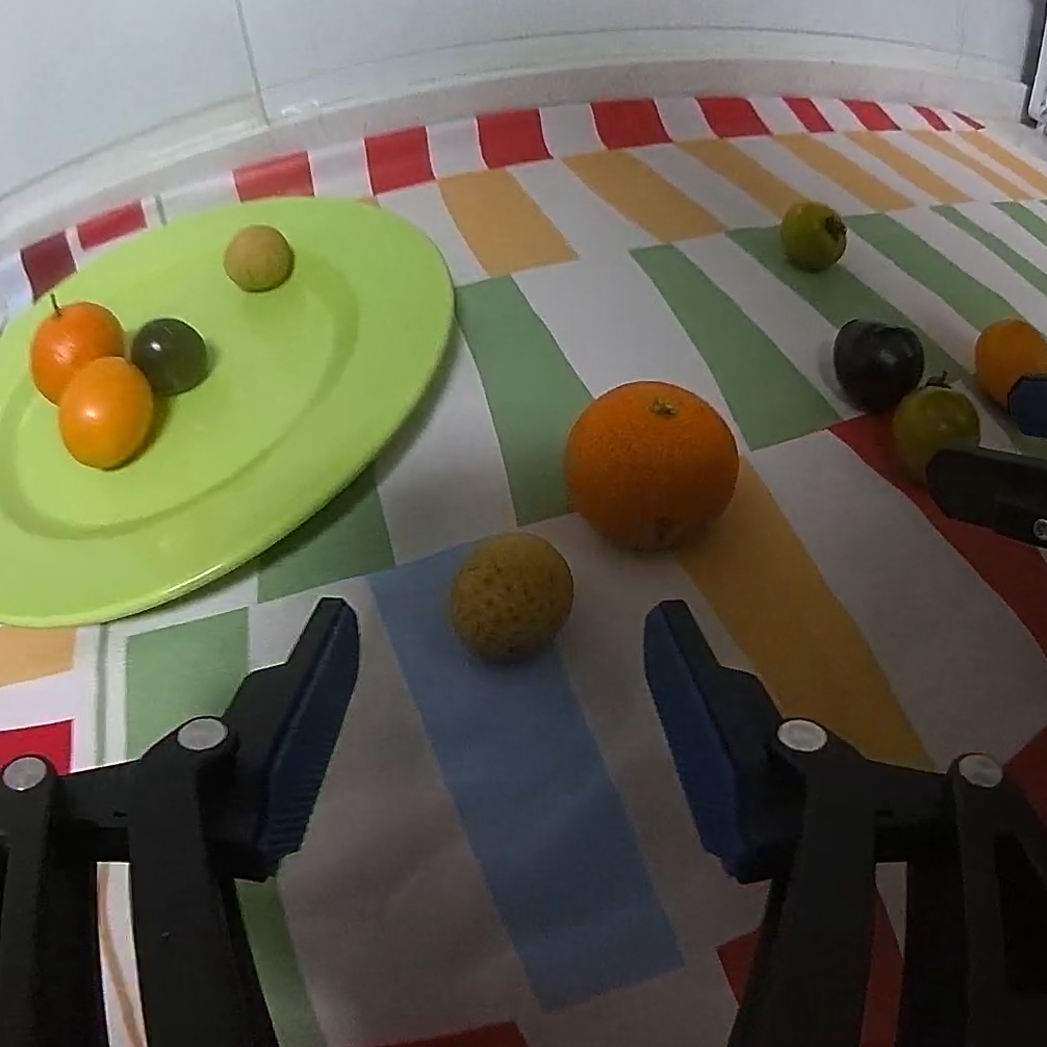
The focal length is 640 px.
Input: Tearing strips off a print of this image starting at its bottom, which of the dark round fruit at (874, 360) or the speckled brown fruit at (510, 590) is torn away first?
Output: The speckled brown fruit
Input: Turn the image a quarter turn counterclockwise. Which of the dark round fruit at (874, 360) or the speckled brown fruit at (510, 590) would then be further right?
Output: The speckled brown fruit
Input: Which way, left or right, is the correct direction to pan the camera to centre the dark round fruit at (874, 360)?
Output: Right
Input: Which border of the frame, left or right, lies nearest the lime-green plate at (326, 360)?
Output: Left
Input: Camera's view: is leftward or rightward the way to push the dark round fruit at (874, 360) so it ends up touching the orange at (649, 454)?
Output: Leftward
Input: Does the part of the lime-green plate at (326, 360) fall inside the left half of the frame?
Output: Yes
